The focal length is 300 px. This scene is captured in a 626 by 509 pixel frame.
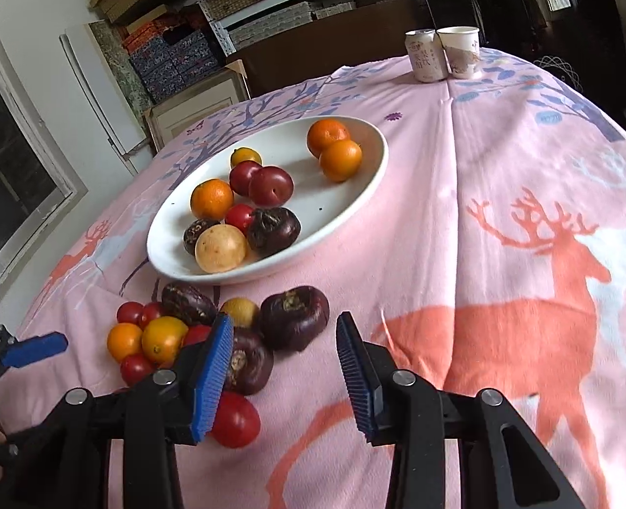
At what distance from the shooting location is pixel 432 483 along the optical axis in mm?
44

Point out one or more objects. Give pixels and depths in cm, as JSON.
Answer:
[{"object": "can", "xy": [424, 54], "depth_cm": 39.8}, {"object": "pale yellow fruit", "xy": [220, 247], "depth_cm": 22.5}, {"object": "pink tablecloth", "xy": [505, 183], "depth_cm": 21.0}]

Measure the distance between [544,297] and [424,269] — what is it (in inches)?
3.23

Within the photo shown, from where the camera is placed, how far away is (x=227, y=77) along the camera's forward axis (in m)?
1.192

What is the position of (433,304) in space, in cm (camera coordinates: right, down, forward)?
(7.0, 2.9, 16.6)

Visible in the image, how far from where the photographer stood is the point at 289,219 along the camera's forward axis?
0.753ft

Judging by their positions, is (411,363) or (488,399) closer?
(488,399)

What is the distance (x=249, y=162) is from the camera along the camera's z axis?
30.1 cm

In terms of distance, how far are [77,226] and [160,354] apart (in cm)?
136.2

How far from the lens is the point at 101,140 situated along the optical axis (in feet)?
3.951

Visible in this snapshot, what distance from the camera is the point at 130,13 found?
1055 mm

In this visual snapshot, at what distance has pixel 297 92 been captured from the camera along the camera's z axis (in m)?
0.612

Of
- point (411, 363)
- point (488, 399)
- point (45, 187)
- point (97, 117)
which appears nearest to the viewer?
point (488, 399)

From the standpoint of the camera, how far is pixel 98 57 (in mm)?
1067

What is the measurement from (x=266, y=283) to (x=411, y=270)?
0.107 m

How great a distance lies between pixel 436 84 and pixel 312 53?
2.987 feet

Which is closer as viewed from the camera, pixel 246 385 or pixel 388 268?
pixel 246 385

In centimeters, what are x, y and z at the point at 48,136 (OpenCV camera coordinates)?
(-122.5, -55.0, 93.7)
